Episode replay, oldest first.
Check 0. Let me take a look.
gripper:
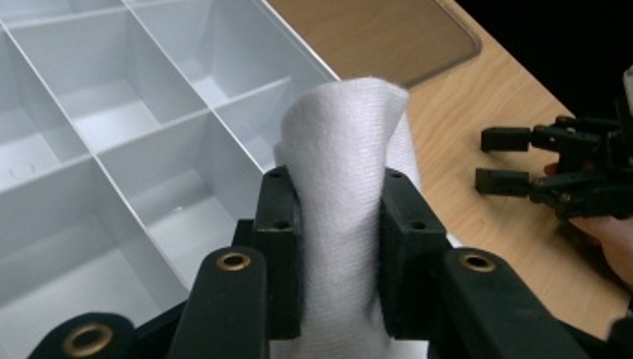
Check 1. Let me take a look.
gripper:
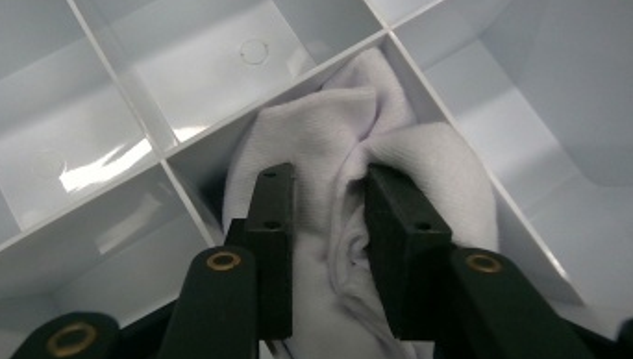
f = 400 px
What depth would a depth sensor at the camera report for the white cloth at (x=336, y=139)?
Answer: Roughly 11.3 cm.
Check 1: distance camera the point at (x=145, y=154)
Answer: Roughly 20.6 cm.
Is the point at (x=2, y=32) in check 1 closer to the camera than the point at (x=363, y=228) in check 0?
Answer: No.
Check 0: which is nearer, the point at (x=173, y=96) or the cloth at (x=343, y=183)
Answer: The cloth at (x=343, y=183).
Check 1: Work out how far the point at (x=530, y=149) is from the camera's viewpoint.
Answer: Roughly 23.0 cm.
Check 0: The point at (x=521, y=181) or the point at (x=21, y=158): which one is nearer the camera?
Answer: The point at (x=21, y=158).
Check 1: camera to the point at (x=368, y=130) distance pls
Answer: Roughly 13.7 cm.
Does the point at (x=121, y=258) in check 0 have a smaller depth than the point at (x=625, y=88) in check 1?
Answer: No.
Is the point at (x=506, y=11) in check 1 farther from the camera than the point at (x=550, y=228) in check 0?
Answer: No.
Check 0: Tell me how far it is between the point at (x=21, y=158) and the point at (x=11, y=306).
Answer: Roughly 9.4 cm.
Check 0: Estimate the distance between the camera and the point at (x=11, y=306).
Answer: Roughly 20.0 cm.
